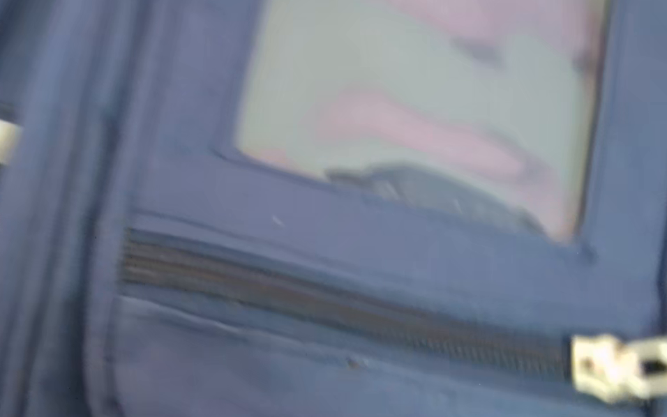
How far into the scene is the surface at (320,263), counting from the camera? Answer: Around 108 mm
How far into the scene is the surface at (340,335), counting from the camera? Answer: Around 104 mm
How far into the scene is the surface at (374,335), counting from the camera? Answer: Around 106 mm
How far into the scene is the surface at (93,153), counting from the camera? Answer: Around 102 mm
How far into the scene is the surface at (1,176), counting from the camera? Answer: Around 103 mm
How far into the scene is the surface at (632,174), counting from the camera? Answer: Around 136 mm
